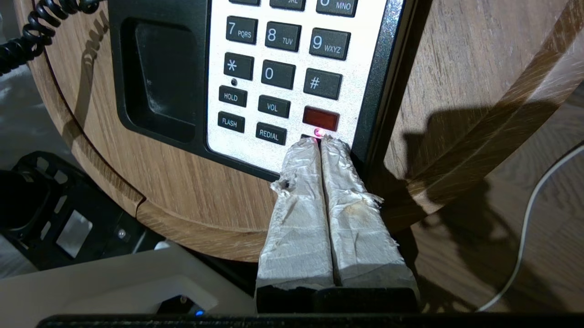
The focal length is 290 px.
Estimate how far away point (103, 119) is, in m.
0.231
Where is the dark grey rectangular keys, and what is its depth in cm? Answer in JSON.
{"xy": [283, 36], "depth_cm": 11.9}
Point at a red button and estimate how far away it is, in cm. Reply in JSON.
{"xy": [321, 118], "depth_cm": 12.3}
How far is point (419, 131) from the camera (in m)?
0.142
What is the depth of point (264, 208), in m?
0.185
